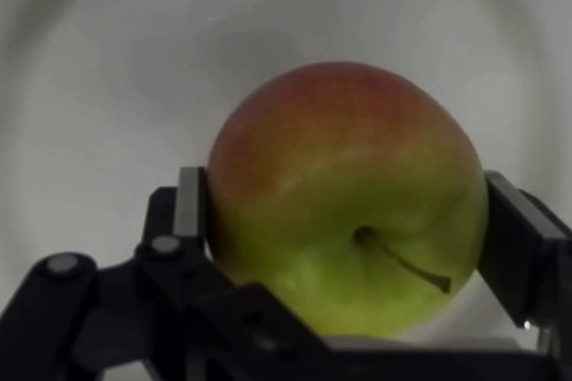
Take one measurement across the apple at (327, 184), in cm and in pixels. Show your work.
True size: about 6.7 cm
Endpoints: (226, 121), (470, 275)
Size in the image = sqrt((470 - 226)^2 + (275 - 121)^2) = 289 px
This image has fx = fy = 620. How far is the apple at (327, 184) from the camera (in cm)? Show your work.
Depth = focal length * true size / size in the image = 620 * 6.7 / 289 = 14.4 cm
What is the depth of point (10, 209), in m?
0.189
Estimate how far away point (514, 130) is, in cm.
19.3
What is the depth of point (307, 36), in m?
0.187
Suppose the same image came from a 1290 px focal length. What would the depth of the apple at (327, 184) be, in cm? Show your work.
Depth = focal length * true size / size in the image = 1290 * 6.7 / 289 = 29.9 cm
